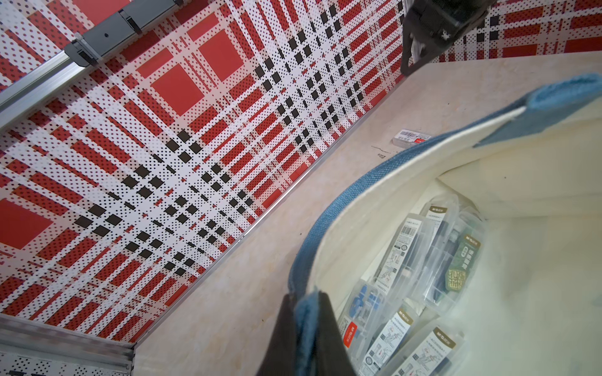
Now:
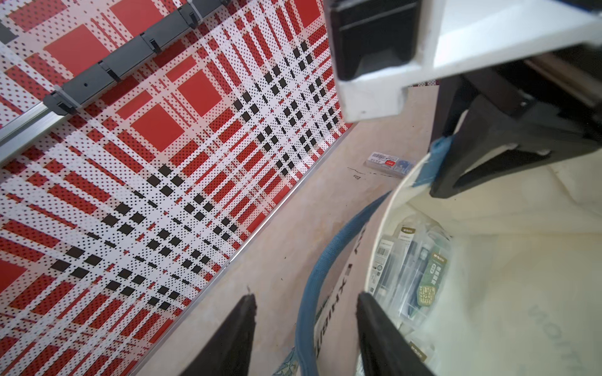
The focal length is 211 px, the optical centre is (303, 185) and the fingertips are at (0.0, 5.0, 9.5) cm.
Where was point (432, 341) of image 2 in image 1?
[462, 328]
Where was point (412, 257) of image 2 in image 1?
[441, 238]
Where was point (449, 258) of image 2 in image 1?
[483, 242]
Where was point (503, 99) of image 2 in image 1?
out of view
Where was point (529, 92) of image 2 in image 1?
out of view
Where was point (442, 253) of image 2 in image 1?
[475, 236]
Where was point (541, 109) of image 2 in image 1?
out of view
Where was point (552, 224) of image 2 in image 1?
out of view
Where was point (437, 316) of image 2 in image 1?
[467, 302]
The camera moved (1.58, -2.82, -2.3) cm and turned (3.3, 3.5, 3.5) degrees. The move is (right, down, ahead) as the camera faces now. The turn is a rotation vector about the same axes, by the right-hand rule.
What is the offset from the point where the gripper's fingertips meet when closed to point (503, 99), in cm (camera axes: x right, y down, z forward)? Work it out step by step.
In image 1: out of view, so can't triangulate
Depth ≈ 9.3 cm
Right of the camera ≈ 8.8 cm
Down from the camera ≈ -3.5 cm
From the fingertips = (right, down, depth) − fingertips = (8.8, -3.5, 9.3) − (0.0, 5.0, 9.5) = (8.8, -8.5, -0.2) cm
If I closed now, would that point be between the fingertips? no
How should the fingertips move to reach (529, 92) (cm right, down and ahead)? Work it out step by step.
In image 1: out of view, so can't triangulate
Depth ≈ 8.6 cm
Right of the camera ≈ 9.3 cm
Down from the camera ≈ -3.6 cm
From the fingertips = (right, down, depth) − fingertips = (9.3, -3.6, 8.6) − (0.0, 5.0, 9.5) = (9.3, -8.6, -0.9) cm
If I closed now, would that point be between the fingertips? no
